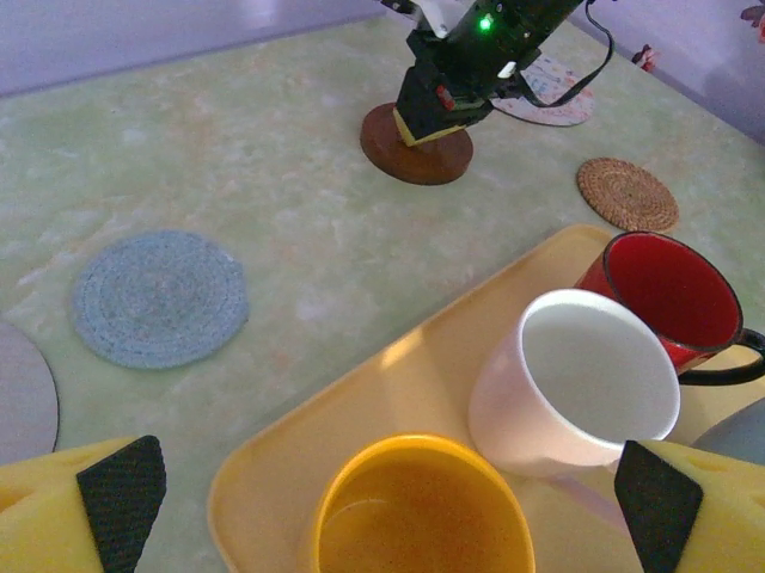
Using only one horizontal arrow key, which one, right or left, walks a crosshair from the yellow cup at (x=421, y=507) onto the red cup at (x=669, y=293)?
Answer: right
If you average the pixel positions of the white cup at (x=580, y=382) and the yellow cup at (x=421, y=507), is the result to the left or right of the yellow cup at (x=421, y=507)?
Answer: right
